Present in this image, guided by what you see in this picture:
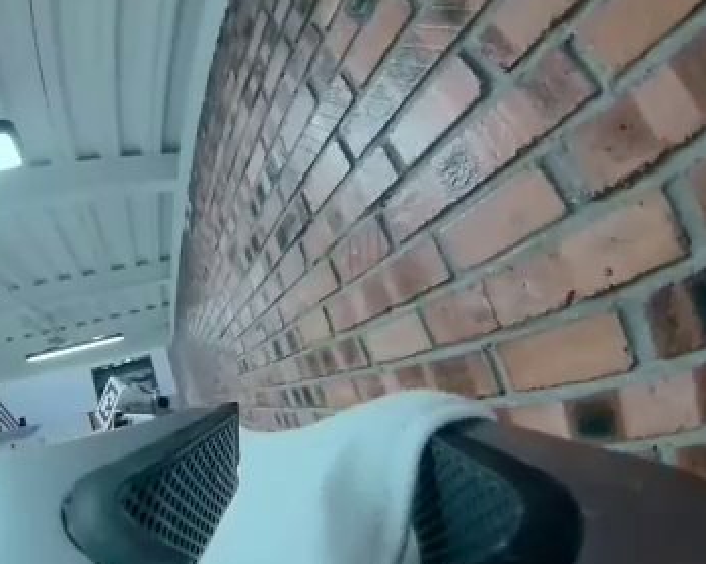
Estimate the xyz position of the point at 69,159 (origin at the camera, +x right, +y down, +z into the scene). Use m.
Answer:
(-1.456, -0.628, 1.119)

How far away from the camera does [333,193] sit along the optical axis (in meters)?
0.418

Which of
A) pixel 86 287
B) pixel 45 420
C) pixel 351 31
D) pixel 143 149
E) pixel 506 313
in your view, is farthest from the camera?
pixel 45 420

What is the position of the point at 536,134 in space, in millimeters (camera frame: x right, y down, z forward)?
(144, -109, 207)

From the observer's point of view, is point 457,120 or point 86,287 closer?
point 457,120

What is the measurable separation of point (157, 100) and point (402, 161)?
144.8 centimetres

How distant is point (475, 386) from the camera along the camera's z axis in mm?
303

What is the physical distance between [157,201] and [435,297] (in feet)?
6.993

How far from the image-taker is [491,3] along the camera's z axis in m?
0.191

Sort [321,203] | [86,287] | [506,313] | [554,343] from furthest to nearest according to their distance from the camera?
[86,287] > [321,203] > [506,313] > [554,343]

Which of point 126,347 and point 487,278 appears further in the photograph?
point 126,347

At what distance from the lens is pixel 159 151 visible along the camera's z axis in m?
1.423

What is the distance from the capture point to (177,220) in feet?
5.171

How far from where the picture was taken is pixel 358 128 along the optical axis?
1.147ft

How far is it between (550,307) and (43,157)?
196.3 centimetres

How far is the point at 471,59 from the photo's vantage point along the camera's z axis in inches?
8.84

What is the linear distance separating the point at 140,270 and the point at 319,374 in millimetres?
2777

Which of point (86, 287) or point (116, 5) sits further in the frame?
point (86, 287)

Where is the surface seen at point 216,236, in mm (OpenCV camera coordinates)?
(-456, -150, 951)

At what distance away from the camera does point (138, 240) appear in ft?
6.970

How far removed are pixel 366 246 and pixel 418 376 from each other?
17.2 cm

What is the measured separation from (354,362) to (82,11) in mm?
1417

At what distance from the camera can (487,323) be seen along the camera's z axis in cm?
28.1
